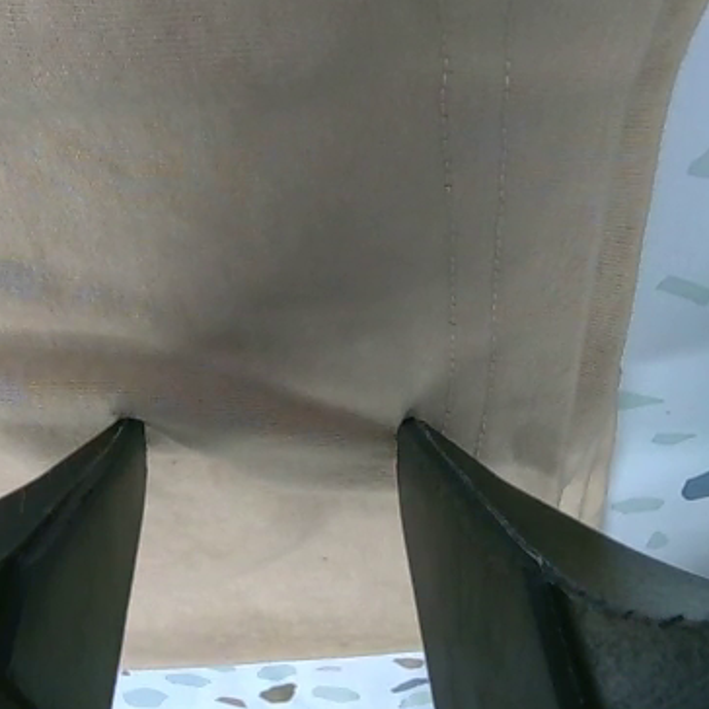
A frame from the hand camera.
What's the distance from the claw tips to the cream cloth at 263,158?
62 millimeters
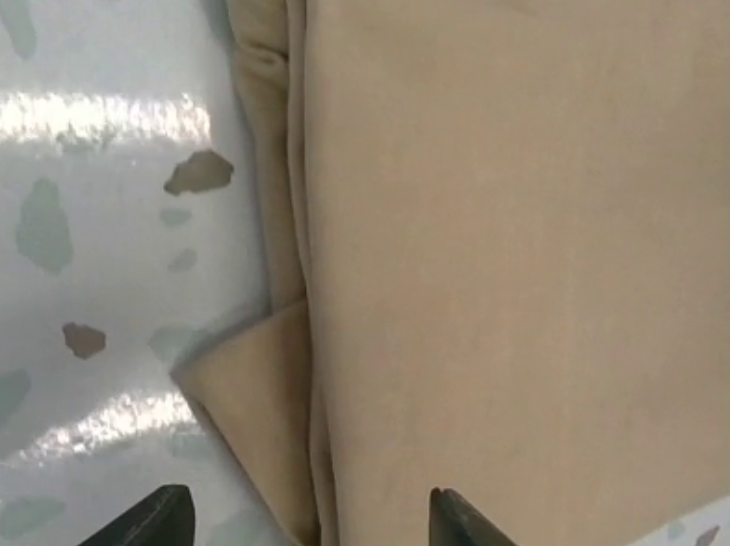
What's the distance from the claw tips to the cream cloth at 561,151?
139 millimeters
